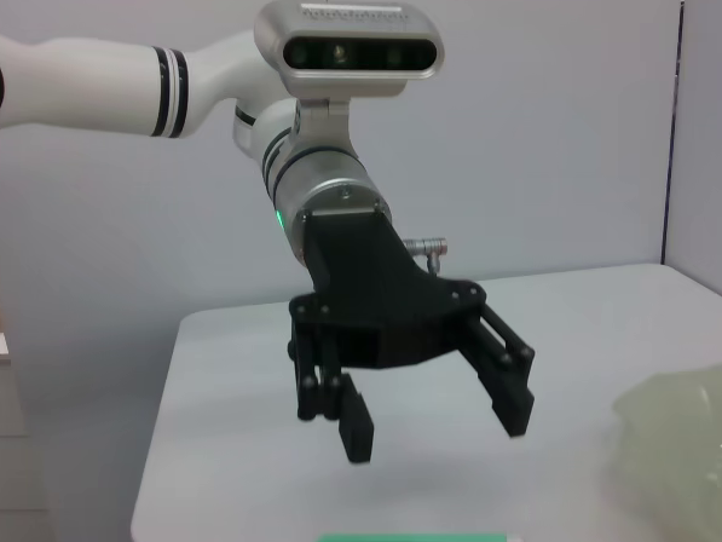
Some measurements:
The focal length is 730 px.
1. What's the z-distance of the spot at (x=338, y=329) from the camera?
Approx. 0.330 m
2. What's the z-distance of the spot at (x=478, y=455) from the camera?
Approx. 0.544 m
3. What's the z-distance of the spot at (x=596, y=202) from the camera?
Approx. 0.887 m
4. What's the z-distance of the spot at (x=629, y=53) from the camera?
Approx. 0.828 m
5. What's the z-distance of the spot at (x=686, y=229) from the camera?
Approx. 0.864 m
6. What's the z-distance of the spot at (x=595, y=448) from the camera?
Approx. 0.542 m
